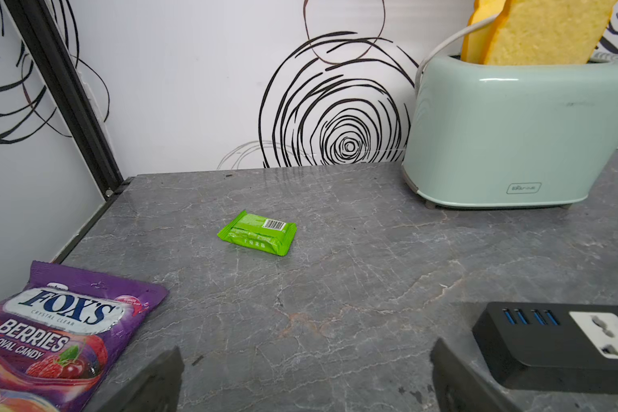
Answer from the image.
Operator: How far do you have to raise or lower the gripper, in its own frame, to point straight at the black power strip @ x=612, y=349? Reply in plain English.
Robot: The gripper's vertical error to the black power strip @ x=612, y=349, expressed in its own frame, is 3.0 in down.
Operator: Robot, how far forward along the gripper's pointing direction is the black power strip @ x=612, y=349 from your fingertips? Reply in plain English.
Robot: Projected onto the approach axis, the distance from the fingertips to the black power strip @ x=612, y=349 comes to 2.4 in.
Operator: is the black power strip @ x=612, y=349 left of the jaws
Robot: nope
